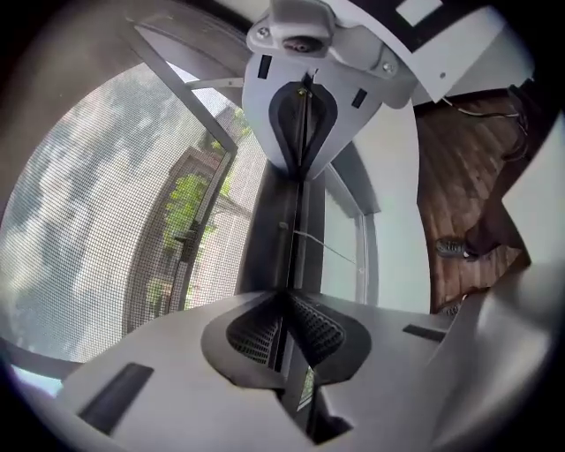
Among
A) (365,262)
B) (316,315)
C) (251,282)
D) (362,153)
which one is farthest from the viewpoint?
(365,262)

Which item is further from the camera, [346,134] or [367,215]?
[367,215]

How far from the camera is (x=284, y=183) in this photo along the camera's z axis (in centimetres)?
13.5

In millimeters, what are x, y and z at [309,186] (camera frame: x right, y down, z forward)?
(32, -44, 148)

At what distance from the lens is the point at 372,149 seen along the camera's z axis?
0.41m

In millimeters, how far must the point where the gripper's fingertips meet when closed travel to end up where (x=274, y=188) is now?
93

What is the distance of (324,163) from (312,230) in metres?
0.07

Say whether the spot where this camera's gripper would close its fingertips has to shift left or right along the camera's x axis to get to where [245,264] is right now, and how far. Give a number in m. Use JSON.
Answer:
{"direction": "left", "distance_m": 0.037}

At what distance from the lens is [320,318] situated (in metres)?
0.06

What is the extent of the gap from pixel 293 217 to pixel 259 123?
0.09 m

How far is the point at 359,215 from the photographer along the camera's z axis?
0.85 metres

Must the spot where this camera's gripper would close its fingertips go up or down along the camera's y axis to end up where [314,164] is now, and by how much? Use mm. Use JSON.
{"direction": "up", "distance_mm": 107}

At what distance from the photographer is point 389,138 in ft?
1.11

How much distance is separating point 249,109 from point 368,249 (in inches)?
38.18

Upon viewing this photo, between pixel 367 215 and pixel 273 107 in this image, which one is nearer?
pixel 273 107

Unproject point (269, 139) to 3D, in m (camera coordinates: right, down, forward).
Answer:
(-0.010, -0.069, 0.096)

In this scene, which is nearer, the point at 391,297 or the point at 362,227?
the point at 391,297

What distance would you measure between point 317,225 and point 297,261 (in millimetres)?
48

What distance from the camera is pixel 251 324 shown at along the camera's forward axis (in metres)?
0.07

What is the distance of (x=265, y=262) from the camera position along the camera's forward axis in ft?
0.36

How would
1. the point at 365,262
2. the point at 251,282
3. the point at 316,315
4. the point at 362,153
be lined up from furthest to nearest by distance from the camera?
the point at 365,262
the point at 362,153
the point at 251,282
the point at 316,315

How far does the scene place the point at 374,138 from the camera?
0.36 metres

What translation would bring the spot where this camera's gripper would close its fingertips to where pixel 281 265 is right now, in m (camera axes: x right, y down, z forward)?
(-0.008, -0.017, 0.005)

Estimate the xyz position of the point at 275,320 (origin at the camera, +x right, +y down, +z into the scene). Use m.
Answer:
(-0.004, 0.074, 0.090)

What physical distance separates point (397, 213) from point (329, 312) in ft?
3.19

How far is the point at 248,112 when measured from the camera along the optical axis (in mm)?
78
